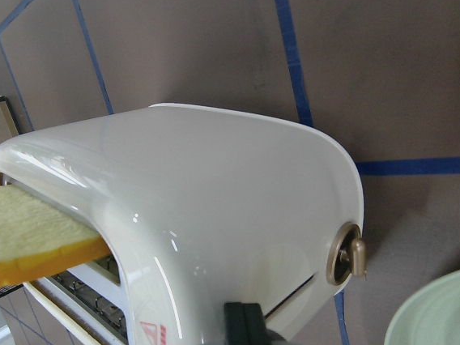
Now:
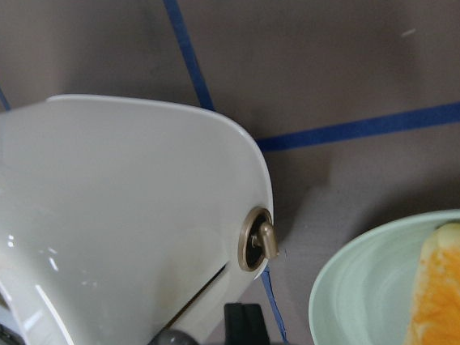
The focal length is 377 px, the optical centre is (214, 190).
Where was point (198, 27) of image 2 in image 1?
[310, 50]
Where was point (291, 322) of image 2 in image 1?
out of view
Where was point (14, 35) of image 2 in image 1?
[129, 43]
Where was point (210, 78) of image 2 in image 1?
[315, 99]
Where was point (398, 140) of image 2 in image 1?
out of view
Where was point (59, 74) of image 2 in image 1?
[164, 81]
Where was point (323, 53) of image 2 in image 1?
[439, 86]
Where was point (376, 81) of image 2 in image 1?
out of view
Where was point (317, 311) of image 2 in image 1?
[393, 341]
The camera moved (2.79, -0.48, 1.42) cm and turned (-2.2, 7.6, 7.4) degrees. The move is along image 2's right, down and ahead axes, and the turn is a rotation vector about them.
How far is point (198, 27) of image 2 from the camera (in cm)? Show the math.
Match in image 1: (310, 50)
Lens distortion: small
Without the rotation = (310, 50) rotated by (2.2, -7.6, -7.4) degrees = (240, 29)
Shift in x = 240 - 198 = 42 px
Pixels from centre = 240 - 214 = 26 px
Depth = (focal length * move right - pixels from centre * move ahead) / shift = (377 * 2.79 - 26 * 1.42) / 42 = (1051.83 - 36.92) / 42 = 1014.91 / 42 = 24.2 cm
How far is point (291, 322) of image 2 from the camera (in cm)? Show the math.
Match in image 1: out of view, so can't triangulate
Depth by eye: about 31.2 cm
